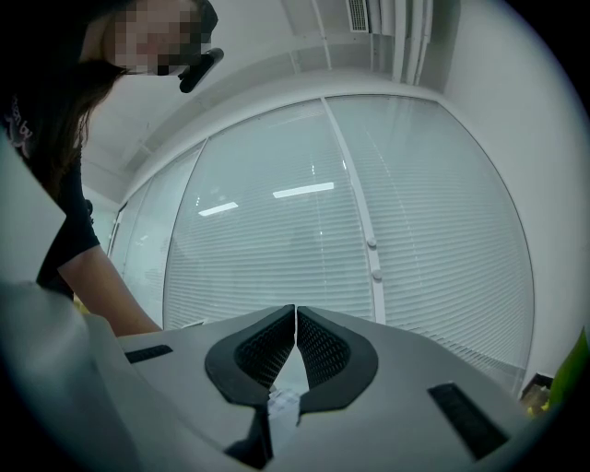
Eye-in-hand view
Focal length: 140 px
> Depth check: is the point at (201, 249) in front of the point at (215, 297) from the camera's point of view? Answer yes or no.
No
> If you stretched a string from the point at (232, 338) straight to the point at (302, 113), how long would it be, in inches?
45.6 inches
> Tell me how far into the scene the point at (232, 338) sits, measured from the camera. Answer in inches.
2.2 inches
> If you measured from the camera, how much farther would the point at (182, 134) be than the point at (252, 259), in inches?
34.2 inches
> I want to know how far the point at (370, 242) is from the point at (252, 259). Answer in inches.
17.2 inches
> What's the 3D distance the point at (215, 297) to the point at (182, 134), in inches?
91.2 inches
